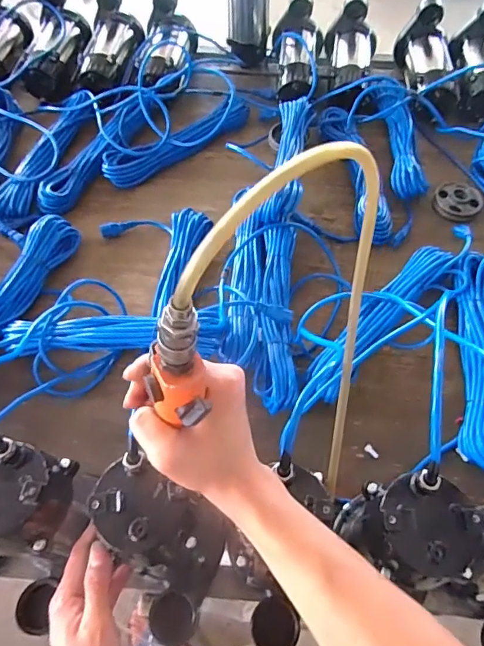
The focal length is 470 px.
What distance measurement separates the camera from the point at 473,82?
989 millimetres

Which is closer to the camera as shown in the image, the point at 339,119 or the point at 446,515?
the point at 446,515

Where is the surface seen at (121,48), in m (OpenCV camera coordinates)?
(-0.290, -0.661, 1.100)

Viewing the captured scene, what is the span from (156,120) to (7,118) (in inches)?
12.54

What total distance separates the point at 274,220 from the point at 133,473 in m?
0.485

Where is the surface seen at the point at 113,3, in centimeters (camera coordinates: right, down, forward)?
(-30.2, -75.1, 107.1)

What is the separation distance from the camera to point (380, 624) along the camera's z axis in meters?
0.305

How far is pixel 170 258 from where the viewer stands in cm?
79.1

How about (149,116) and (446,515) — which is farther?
(149,116)

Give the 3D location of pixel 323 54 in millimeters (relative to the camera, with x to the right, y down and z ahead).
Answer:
(207, -678, 1145)

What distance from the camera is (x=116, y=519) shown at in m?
0.410

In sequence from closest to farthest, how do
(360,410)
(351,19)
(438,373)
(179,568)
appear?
1. (438,373)
2. (179,568)
3. (360,410)
4. (351,19)

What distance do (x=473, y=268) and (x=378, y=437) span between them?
13.09 inches

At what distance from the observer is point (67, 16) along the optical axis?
1.115m

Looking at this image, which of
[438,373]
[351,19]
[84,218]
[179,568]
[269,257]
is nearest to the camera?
[438,373]

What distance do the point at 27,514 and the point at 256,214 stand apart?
0.560 m

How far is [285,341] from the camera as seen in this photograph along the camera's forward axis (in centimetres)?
70.8

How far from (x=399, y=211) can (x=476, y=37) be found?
21.15 inches

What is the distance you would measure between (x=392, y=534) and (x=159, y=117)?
908mm

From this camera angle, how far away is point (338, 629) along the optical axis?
0.314 meters

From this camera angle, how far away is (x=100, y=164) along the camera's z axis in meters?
0.930

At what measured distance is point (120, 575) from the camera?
20.38 inches

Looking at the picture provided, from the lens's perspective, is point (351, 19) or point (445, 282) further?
point (351, 19)
